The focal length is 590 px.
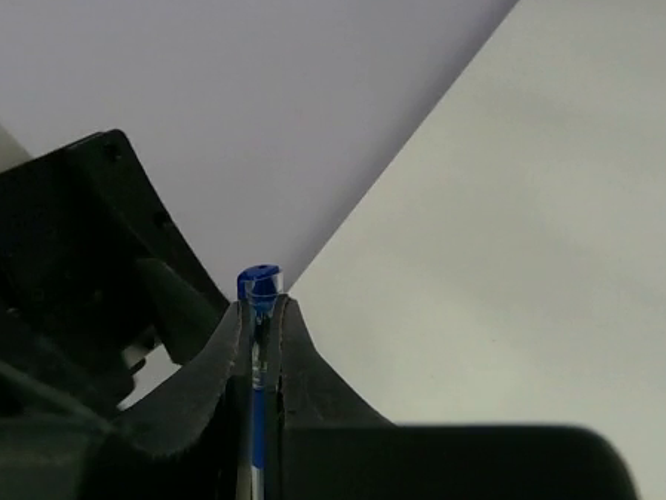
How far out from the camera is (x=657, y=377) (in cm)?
34.6

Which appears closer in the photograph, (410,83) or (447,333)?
(447,333)

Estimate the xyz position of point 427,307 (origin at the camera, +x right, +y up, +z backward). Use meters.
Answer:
(0.080, -0.049, -0.509)

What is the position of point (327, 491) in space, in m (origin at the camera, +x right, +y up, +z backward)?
(0.000, -0.013, -0.032)

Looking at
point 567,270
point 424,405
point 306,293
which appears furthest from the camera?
point 306,293

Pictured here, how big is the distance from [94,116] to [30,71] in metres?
0.07

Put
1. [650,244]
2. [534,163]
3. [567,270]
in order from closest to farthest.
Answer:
[650,244]
[567,270]
[534,163]

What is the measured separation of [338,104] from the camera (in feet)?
2.13

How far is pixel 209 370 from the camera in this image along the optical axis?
96 millimetres

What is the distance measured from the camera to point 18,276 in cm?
20.2

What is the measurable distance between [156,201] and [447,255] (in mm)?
343

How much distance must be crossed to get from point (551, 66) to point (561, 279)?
0.756 ft

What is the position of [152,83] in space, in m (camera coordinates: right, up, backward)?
(-0.182, 0.167, -0.573)

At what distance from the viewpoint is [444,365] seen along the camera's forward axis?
0.46 meters

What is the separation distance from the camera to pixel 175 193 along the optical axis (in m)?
0.63

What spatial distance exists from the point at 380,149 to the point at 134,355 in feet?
1.64

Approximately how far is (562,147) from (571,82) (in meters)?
0.07

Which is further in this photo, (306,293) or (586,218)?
(306,293)

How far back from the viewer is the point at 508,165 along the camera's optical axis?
524 mm

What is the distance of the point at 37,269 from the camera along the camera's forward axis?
0.21 meters

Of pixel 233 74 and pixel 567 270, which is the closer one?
pixel 567 270

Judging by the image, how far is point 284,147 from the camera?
64.7 cm

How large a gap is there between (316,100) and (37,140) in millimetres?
291
